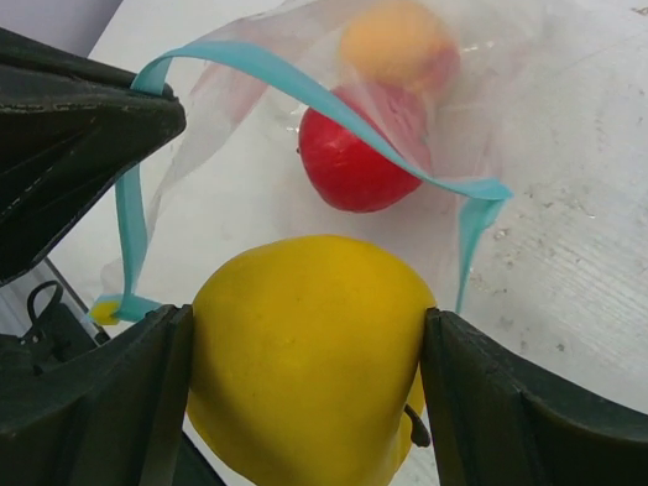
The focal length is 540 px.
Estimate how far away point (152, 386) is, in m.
0.11
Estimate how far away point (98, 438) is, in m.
0.08
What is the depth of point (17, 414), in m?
0.07
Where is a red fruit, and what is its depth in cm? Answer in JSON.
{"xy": [359, 182], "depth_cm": 29.6}
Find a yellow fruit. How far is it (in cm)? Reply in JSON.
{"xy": [312, 306], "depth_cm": 12.9}
